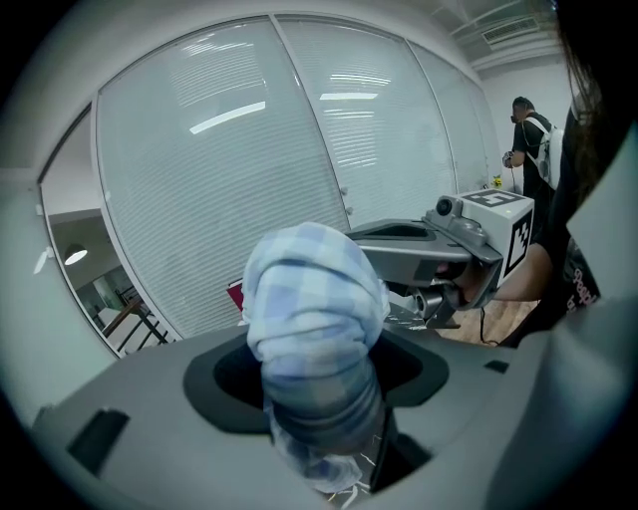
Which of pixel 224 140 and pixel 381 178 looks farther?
pixel 381 178

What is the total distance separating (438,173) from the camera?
81.0 cm

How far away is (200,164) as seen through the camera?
446 millimetres

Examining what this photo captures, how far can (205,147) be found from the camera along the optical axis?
17.01 inches

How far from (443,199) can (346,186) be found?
0.559 m

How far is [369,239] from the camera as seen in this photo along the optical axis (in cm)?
12.0

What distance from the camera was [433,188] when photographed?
2.706ft

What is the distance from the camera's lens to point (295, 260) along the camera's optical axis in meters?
0.063

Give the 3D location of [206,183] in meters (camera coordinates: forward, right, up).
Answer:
(0.476, -0.440, 0.272)

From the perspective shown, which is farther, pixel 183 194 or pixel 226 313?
pixel 226 313

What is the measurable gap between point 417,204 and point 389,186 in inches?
10.09

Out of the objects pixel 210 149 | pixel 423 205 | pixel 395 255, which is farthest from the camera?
pixel 423 205

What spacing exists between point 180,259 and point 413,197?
1243mm

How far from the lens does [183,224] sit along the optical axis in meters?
0.483

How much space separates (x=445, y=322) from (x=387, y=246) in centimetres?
13.6

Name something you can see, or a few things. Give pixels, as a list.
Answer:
- cloth [314, 289]

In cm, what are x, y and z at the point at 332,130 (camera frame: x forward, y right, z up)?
(56.2, 5.8, 54.8)

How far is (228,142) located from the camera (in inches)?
18.02
